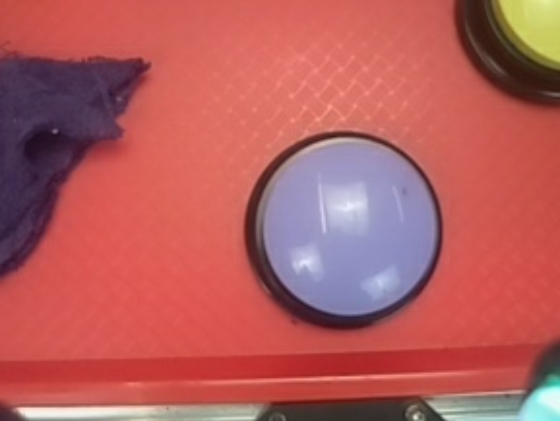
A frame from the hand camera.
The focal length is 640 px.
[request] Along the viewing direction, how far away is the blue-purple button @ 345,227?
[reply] I'd estimate 26.3 centimeters.
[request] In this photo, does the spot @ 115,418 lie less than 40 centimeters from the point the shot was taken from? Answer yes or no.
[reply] yes
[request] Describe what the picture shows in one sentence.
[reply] A blue-purple dome button with a black rim sits on a textured red surface, with a dark purple cloth at the left and part of a yellow-green button at the top right.
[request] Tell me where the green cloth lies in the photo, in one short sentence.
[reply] The cloth is dark purple, not green, and it lies at the left edge.
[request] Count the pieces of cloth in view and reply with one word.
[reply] One
